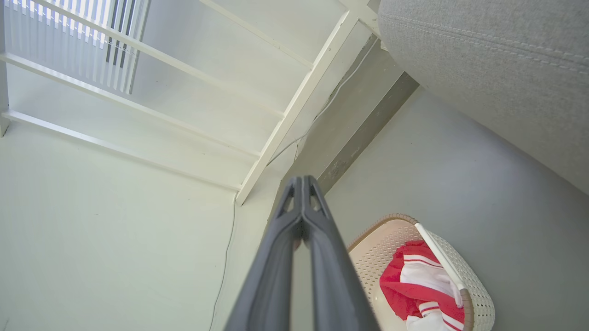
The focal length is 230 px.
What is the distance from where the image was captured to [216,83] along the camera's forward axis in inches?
27.79

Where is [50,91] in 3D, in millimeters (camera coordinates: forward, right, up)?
(746, -864, 257)

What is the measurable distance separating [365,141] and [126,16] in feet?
2.702

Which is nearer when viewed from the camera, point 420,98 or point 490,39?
point 490,39

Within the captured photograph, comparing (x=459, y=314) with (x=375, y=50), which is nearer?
(x=459, y=314)

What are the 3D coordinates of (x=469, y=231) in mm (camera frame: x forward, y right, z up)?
(413, 326, -127)

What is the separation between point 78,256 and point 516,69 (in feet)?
3.813

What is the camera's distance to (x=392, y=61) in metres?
0.681

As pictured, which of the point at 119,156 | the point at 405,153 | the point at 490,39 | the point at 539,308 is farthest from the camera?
the point at 119,156

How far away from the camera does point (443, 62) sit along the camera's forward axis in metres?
0.254

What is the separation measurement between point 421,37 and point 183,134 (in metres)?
0.916

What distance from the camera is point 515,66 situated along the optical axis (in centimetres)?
16.8

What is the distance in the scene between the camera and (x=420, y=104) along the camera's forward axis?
61.7 centimetres

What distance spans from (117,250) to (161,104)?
22.89 inches

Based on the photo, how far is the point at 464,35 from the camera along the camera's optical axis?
208mm

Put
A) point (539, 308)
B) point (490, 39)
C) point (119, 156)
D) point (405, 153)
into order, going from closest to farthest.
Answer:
point (490, 39)
point (539, 308)
point (405, 153)
point (119, 156)

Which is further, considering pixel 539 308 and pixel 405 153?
pixel 405 153

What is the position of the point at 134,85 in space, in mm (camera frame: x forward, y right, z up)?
(853, -622, 303)

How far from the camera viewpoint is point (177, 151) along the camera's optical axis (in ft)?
3.039

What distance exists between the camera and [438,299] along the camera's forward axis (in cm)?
33.6

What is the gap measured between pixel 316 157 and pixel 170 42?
2.284 ft

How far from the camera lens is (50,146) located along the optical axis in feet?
2.442

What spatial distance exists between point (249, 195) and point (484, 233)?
86.1 centimetres
